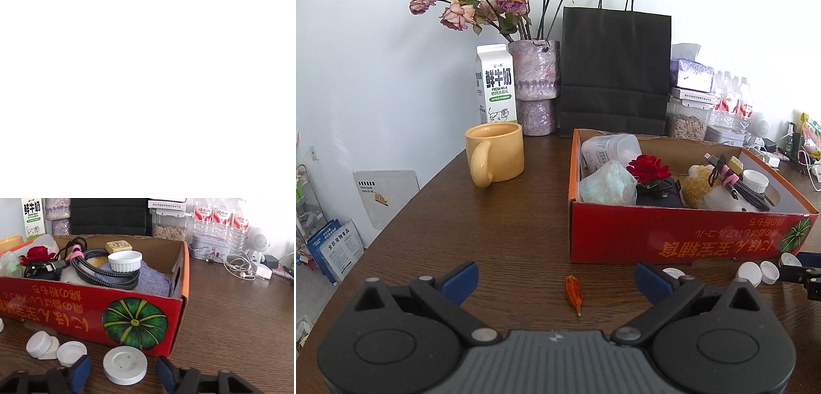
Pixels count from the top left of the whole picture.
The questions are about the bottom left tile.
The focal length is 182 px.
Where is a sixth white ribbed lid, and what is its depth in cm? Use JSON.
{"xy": [124, 260], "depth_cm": 19.6}
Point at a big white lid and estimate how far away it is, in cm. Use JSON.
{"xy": [125, 368], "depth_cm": 15.4}
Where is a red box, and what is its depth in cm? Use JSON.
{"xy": [79, 301], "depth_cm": 15.8}
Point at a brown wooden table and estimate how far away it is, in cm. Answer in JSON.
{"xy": [244, 335], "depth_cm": 19.8}
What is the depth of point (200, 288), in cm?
30.0
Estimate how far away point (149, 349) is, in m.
0.168
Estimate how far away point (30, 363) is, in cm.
16.4
